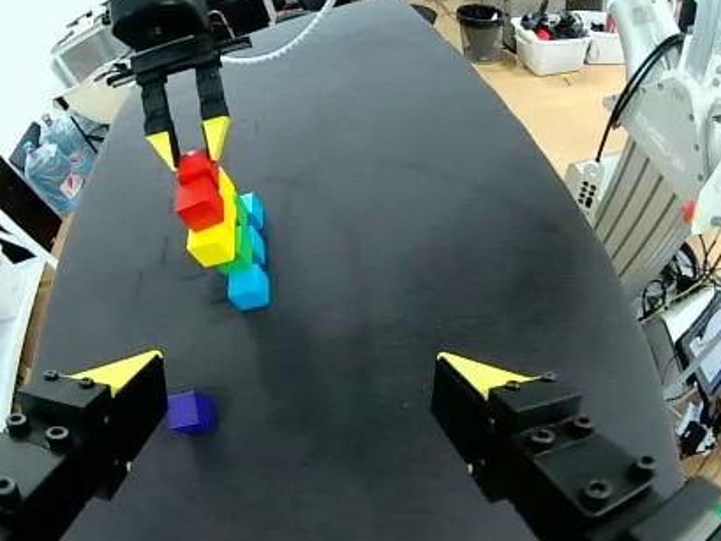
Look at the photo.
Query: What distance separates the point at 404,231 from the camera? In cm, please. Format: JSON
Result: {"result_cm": 36.4}
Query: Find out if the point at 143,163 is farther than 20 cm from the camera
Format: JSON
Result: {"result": true}
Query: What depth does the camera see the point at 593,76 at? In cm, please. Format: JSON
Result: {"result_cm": 156.4}
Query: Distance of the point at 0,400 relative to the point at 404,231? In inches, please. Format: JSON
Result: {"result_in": 66.5}
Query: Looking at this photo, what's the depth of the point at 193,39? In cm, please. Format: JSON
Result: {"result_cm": 24.0}
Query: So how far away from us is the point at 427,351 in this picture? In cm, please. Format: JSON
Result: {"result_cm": 30.1}
